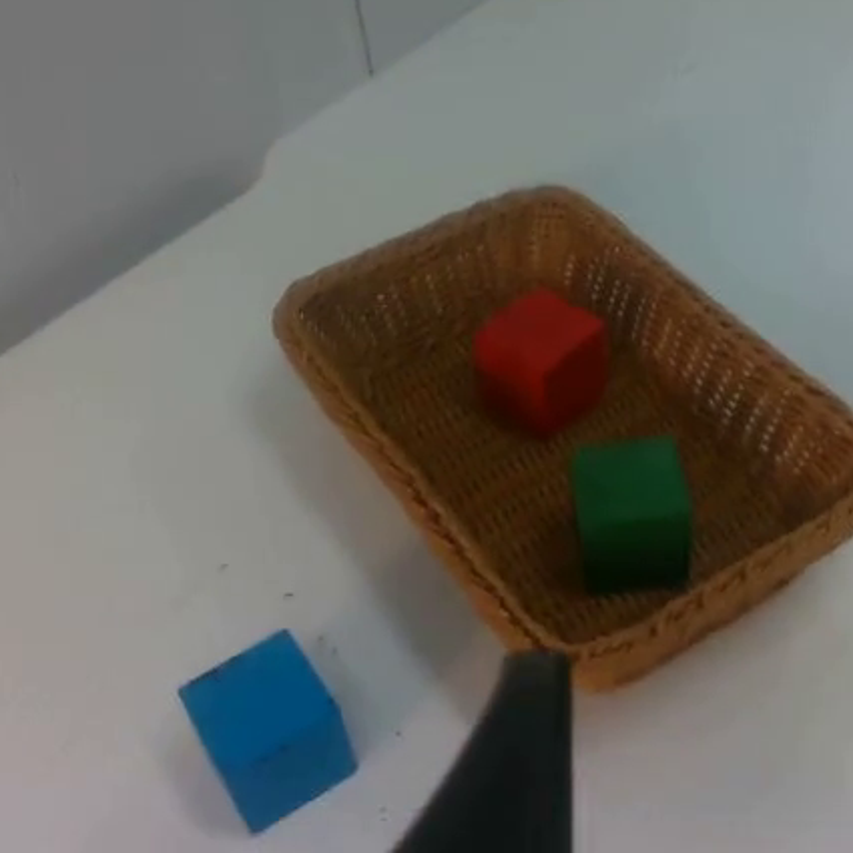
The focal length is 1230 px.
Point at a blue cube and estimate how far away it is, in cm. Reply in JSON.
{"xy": [265, 717], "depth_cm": 48.8}
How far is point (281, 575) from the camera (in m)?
0.600
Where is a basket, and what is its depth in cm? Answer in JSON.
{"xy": [787, 472], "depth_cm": 59.7}
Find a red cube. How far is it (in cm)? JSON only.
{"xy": [542, 346], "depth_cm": 61.6}
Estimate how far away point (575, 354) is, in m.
0.617
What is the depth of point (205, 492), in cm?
64.3
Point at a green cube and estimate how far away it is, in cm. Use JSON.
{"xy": [627, 482], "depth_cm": 54.8}
